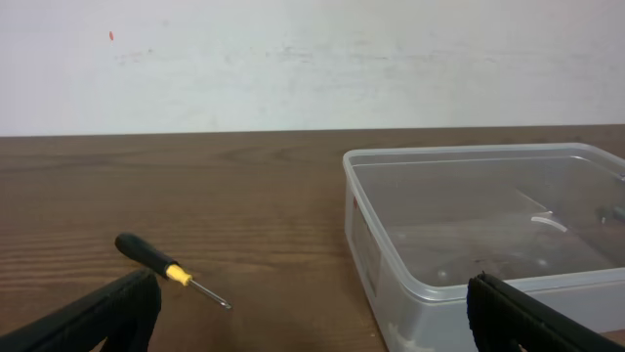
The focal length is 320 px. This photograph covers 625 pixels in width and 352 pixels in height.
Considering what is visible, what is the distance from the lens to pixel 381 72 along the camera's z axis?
57.4 cm

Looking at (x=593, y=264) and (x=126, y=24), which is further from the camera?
(x=126, y=24)

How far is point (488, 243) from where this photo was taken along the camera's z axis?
0.366m

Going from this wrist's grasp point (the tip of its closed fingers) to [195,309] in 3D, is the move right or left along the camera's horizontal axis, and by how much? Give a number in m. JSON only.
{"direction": "left", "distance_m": 0.103}

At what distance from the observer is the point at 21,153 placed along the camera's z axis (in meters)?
0.495

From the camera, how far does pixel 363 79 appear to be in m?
0.576

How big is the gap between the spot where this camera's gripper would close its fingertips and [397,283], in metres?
0.123

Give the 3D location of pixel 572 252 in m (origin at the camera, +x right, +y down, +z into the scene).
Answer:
(0.295, 0.087, 0.359)

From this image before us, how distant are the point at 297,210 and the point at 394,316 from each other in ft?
0.664

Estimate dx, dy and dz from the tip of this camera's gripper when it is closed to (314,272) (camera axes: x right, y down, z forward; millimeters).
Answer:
(1, 63, 224)

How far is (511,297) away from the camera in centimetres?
7.6

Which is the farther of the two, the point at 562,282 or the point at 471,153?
the point at 471,153

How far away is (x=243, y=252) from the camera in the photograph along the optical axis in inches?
13.27

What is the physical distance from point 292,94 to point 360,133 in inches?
6.05

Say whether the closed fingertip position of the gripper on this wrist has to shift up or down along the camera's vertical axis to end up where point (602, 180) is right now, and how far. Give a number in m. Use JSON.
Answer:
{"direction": "up", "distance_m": 0.029}

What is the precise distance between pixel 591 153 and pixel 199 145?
550 millimetres

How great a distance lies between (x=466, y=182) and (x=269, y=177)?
266 millimetres

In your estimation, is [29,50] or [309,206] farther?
[29,50]

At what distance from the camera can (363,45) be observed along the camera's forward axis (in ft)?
1.781

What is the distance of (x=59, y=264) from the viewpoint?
311mm

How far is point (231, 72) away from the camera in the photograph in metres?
0.530

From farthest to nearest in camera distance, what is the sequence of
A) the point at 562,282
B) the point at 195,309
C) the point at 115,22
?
the point at 115,22
the point at 195,309
the point at 562,282

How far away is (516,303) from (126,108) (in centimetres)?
61.3

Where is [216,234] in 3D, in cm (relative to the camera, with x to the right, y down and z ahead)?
(-11.2, 6.6, 36.1)

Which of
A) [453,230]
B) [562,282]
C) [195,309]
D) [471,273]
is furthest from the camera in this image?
[453,230]

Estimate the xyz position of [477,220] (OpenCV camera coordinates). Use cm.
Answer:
(20.6, 5.6, 40.0)

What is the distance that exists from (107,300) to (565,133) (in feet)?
2.782
